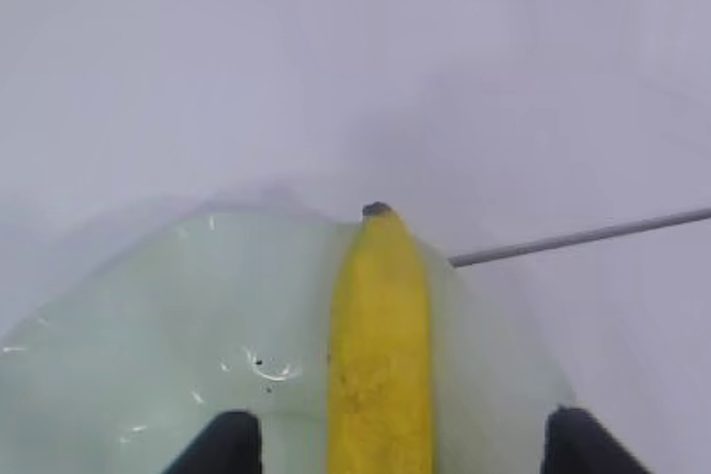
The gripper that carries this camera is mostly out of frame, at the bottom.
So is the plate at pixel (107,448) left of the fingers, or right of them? left
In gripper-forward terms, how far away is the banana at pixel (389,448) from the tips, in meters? 0.152
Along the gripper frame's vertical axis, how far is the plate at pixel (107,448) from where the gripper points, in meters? 0.111 down
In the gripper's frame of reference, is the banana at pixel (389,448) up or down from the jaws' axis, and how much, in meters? 0.100 down
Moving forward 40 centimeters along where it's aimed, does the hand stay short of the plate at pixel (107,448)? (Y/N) N
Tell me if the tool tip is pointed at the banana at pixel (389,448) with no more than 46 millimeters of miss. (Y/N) N
